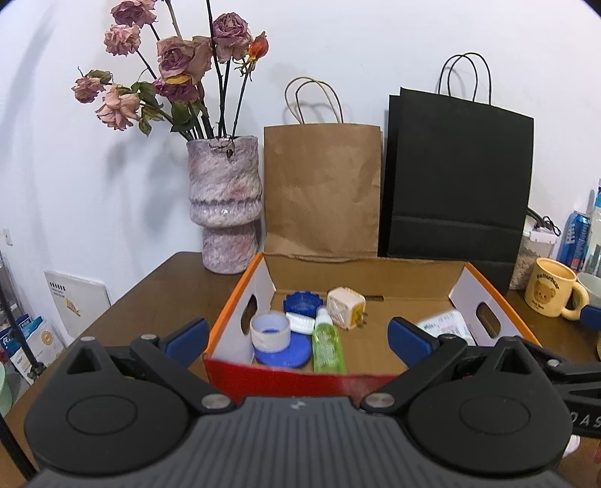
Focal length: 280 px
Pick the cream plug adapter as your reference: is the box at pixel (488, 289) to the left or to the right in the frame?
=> right
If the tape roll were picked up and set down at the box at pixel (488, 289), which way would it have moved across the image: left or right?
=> right
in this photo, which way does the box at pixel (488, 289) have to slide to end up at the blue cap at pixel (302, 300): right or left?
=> left
